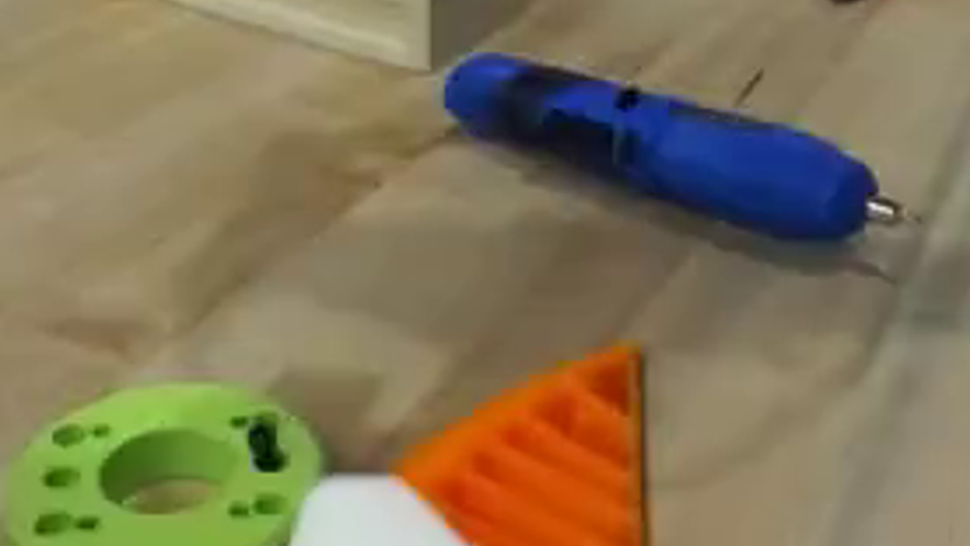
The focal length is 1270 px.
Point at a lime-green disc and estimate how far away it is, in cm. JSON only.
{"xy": [162, 481], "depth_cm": 39.0}
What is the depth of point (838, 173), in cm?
53.2
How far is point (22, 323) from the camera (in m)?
0.455
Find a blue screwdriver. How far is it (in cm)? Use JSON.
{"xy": [747, 169], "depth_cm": 54.0}
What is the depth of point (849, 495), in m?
0.424
